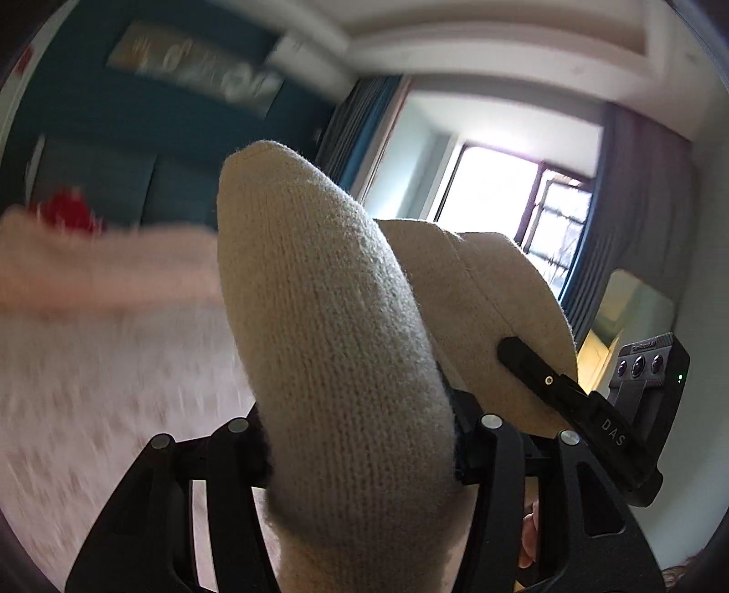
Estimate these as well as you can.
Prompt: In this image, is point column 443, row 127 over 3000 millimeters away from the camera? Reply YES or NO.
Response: NO

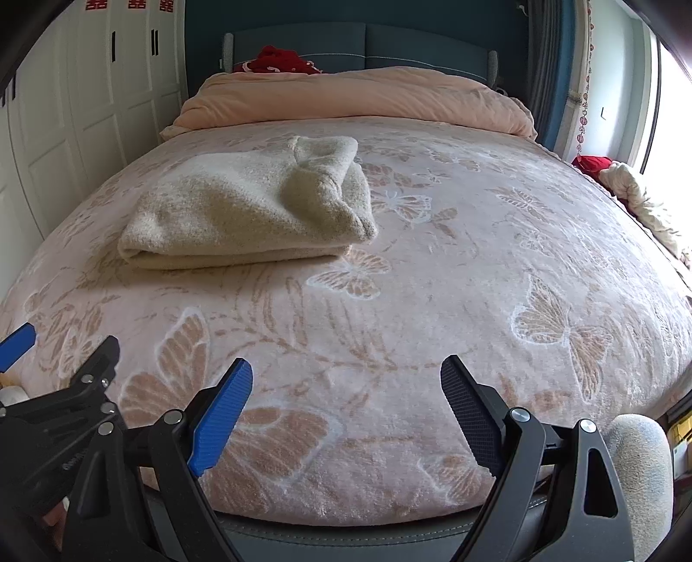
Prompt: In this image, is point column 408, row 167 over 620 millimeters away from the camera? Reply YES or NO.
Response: NO

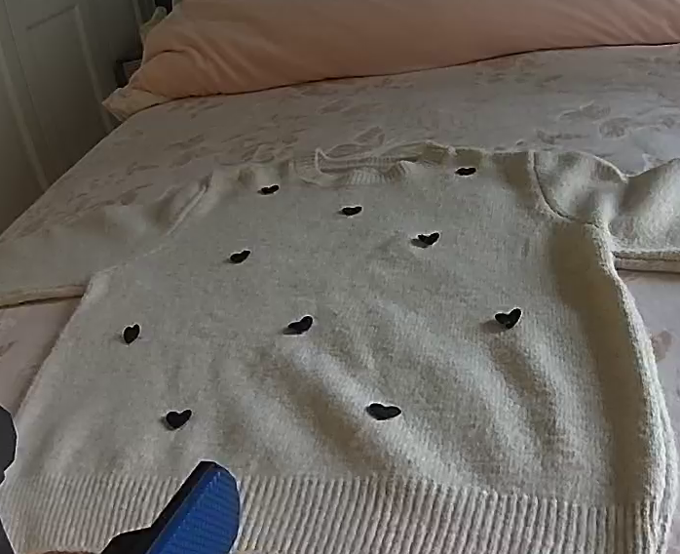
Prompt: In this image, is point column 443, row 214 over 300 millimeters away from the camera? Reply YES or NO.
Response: YES

